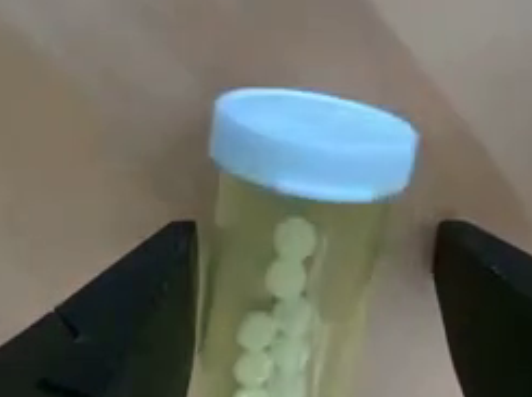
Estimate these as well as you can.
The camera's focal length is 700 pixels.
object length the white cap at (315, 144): 2.8 centimeters
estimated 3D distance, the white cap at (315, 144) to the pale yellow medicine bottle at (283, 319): 2.8 centimeters
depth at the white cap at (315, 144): 9.1 centimeters
